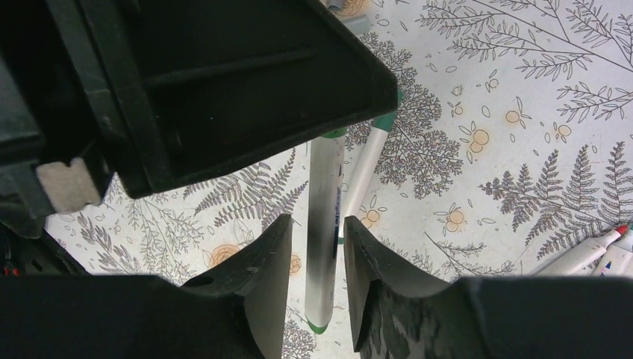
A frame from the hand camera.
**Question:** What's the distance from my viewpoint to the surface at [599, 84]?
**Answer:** 8.2 inches

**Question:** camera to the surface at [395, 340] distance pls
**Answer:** 2.2 inches

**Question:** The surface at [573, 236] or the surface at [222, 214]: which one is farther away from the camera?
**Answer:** The surface at [222, 214]

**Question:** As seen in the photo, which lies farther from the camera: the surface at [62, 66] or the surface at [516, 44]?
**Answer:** The surface at [516, 44]

